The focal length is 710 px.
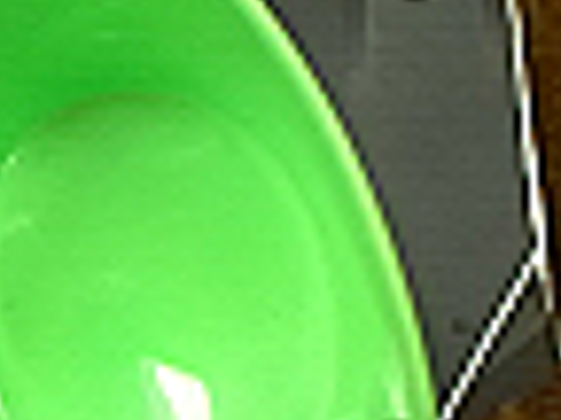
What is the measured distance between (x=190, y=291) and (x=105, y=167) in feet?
0.123

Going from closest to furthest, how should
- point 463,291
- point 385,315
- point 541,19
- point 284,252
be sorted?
point 385,315
point 284,252
point 463,291
point 541,19

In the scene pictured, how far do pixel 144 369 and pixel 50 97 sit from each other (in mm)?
72

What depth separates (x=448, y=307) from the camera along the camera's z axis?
442mm

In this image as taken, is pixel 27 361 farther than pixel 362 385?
Yes

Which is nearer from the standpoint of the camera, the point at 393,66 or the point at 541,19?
the point at 393,66

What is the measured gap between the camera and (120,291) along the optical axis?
172 mm

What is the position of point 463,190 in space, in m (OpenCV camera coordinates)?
(0.120, -0.013, 0.466)

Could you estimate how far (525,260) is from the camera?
44.8 centimetres

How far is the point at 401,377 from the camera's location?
12.3 cm

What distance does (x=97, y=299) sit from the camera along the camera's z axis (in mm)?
174

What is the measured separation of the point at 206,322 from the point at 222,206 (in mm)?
28

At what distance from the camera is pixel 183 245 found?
167mm

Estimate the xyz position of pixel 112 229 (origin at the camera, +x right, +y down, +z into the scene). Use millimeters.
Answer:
(-41, 5, 172)

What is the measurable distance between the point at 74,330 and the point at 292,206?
0.215ft

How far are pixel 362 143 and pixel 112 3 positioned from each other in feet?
1.127

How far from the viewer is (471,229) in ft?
1.502

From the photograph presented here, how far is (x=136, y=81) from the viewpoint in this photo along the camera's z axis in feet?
0.550

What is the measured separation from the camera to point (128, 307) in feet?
0.565

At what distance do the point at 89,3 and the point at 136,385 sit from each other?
0.091 m

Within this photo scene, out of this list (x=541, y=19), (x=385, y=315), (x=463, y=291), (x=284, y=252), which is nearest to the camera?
(x=385, y=315)

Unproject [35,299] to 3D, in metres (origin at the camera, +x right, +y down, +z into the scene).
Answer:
(-0.062, 0.023, 0.180)

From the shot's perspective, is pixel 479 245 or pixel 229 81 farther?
pixel 479 245
